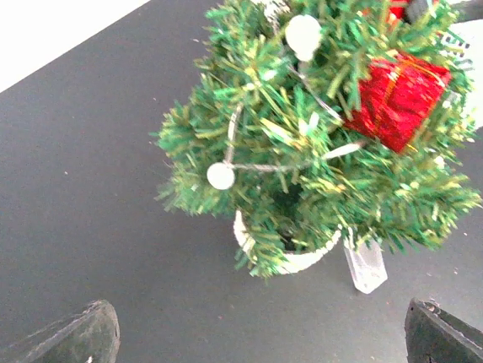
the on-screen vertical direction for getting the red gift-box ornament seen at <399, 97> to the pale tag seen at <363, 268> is down
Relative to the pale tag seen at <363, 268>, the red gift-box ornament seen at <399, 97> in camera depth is closer.
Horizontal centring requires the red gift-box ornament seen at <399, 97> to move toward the left.
